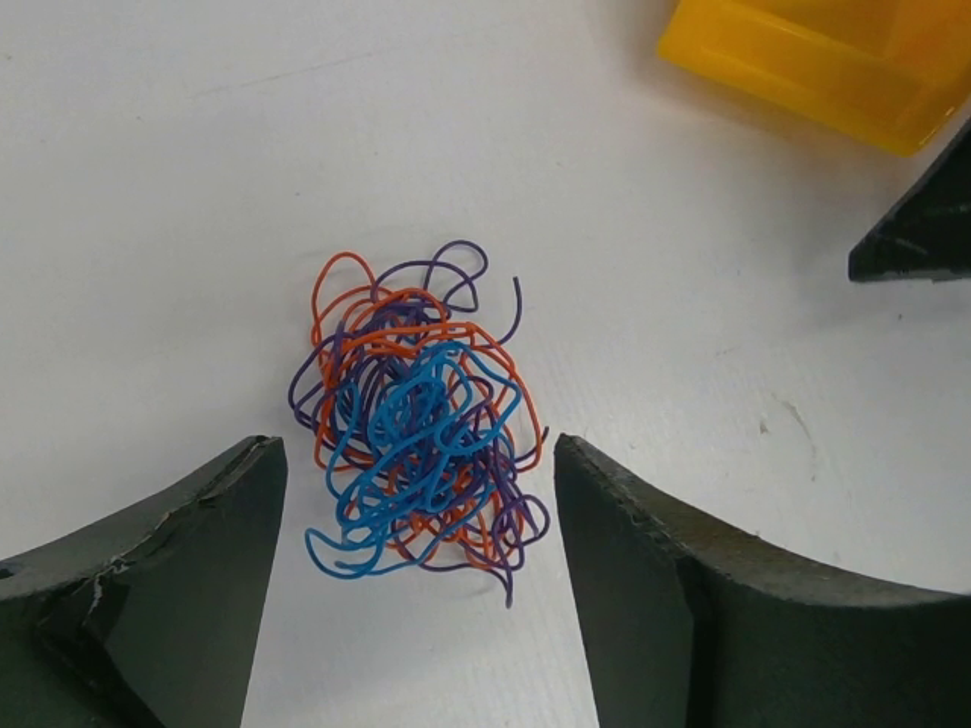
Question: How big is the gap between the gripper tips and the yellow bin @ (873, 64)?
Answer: 273 millimeters

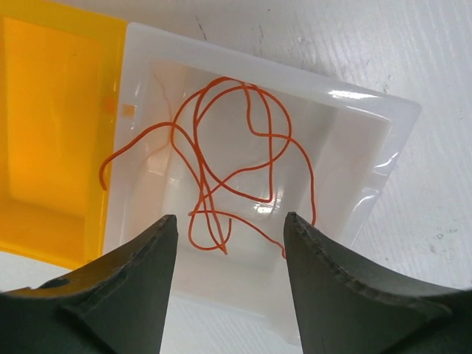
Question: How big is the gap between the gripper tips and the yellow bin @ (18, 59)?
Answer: 178 millimeters

